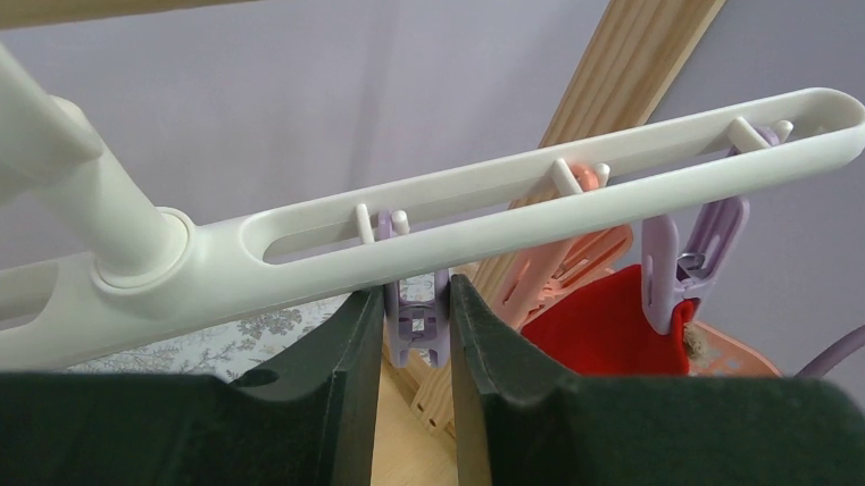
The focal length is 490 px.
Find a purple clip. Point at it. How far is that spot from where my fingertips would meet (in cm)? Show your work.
Where the fingertips would meet: at (418, 280), depth ≈ 14.9 cm
Purple clip: at (679, 276), depth ≈ 16.5 cm
Ahead = object depth − fingertip depth = 16.5 − 14.9 = 1.6 cm
Right of the fingertips ≈ 8.8 cm
Down from the fingertips ≈ 0.1 cm
Straight-line distance = √(ahead² + right² + down²) = √(1.6² + 8.8² + 0.1²) = 8.9 cm
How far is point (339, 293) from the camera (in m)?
0.124
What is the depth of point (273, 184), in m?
0.543
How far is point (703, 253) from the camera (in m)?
0.158
